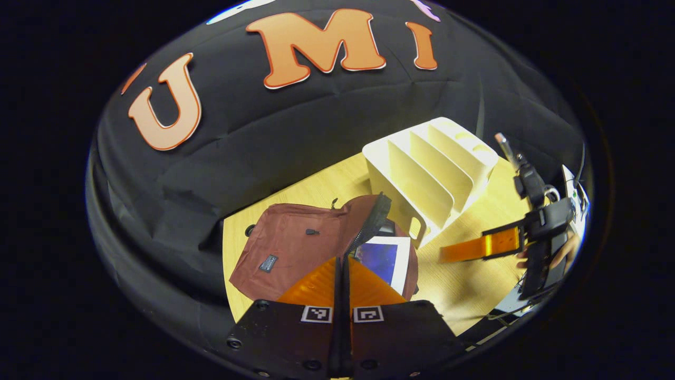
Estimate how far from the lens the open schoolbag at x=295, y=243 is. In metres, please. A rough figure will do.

The open schoolbag at x=295, y=243 appears at a camera distance of 0.39 m.

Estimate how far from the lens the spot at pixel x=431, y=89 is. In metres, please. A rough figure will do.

The spot at pixel x=431, y=89 appears at a camera distance of 0.51 m.

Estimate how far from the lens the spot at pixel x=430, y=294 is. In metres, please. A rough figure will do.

The spot at pixel x=430, y=294 appears at a camera distance of 0.27 m.

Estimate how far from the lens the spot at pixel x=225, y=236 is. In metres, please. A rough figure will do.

The spot at pixel x=225, y=236 appears at a camera distance of 0.54 m.

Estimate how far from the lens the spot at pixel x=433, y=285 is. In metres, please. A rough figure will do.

The spot at pixel x=433, y=285 appears at a camera distance of 0.28 m.

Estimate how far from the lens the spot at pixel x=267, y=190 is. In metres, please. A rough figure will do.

The spot at pixel x=267, y=190 appears at a camera distance of 0.60 m.

